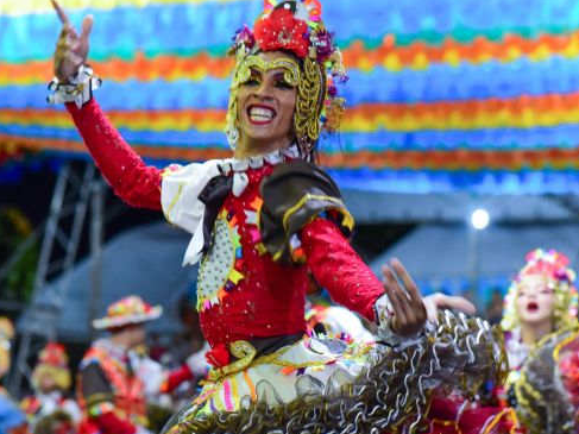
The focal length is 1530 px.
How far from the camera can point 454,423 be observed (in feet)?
12.6

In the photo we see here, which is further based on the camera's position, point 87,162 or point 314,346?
point 87,162

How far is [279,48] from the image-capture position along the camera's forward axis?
413 cm

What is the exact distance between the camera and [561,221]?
2043 cm

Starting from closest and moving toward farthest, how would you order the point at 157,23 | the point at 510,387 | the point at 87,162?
the point at 510,387 < the point at 157,23 < the point at 87,162

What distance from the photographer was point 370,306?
3.59 metres

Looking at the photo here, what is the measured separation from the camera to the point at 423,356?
3.60 metres

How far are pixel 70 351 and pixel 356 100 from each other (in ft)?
32.0

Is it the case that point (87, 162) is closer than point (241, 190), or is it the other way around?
point (241, 190)

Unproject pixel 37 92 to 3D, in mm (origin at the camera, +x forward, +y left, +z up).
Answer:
(11938, 1960, 971)

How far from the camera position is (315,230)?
12.5 ft

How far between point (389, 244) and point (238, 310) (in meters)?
18.8

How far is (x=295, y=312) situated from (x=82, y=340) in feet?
55.4

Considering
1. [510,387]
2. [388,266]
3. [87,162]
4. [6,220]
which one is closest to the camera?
[388,266]

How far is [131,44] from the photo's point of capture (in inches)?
433

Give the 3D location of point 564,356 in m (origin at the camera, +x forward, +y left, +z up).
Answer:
(6.64, -1.19, -0.60)

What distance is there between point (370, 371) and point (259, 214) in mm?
559

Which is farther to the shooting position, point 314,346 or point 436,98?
point 436,98

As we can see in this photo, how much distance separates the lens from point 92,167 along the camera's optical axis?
19013 mm

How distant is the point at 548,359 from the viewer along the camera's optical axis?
6663 millimetres

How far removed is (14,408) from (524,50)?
169 inches

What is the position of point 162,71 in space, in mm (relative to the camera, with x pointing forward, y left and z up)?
(11514, 953, 1086)

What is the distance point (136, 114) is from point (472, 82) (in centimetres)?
307
